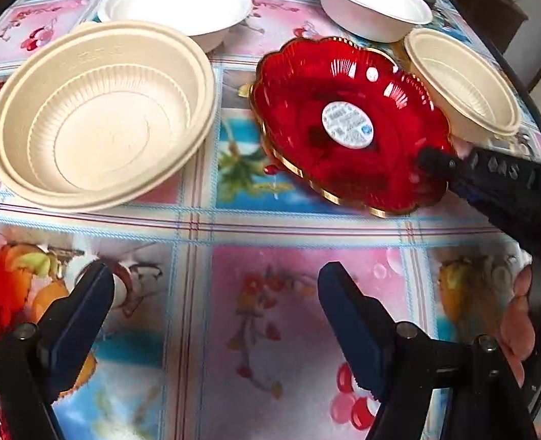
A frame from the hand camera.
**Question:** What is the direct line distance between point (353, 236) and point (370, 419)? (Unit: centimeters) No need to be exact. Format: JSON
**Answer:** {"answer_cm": 12}

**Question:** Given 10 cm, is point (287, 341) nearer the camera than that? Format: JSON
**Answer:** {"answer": false}

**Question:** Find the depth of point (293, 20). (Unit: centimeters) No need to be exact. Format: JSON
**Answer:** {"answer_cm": 29}

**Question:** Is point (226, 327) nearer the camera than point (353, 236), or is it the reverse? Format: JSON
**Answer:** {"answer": "point (226, 327)"}

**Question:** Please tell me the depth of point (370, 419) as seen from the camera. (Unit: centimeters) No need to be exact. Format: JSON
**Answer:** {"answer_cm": 15}

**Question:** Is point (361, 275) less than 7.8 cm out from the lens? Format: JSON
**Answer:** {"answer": false}

